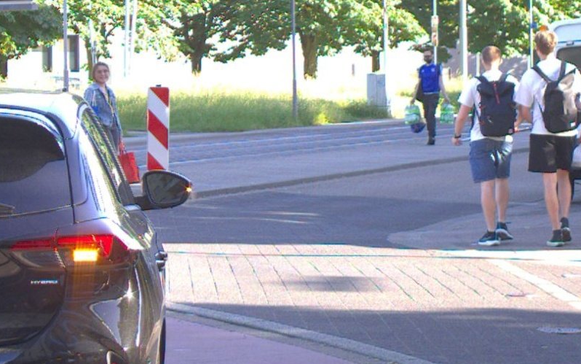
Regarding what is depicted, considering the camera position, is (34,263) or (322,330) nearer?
(34,263)

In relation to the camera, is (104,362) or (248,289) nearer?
(104,362)

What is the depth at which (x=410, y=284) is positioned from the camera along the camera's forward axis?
17.8 meters

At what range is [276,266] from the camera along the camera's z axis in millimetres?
19155

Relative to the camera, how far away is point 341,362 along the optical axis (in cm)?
1294

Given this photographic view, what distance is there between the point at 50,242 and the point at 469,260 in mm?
13121

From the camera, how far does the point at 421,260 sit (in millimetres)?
20279

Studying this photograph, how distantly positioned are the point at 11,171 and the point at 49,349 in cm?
60

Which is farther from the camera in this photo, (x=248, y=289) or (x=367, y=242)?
(x=367, y=242)

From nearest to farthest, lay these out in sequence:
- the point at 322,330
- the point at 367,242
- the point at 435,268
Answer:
the point at 322,330
the point at 435,268
the point at 367,242

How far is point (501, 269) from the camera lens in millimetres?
19501

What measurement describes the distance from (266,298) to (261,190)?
1376 centimetres

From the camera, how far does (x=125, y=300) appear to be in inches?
295

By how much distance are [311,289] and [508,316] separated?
2.29 metres

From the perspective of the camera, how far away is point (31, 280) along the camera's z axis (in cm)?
738

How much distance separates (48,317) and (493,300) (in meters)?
9.47

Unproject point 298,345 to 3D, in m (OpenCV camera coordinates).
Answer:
(0.04, 0.89, 13.82)

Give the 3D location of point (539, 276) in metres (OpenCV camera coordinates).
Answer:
(1.83, 0.69, 18.56)

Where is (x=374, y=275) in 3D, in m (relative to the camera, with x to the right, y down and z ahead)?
(0.62, 0.68, 18.41)

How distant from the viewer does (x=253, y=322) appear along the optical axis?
1494cm

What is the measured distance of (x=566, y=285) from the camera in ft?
58.0

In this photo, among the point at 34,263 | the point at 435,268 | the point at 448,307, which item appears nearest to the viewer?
the point at 34,263

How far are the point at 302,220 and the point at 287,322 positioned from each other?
11.2 meters
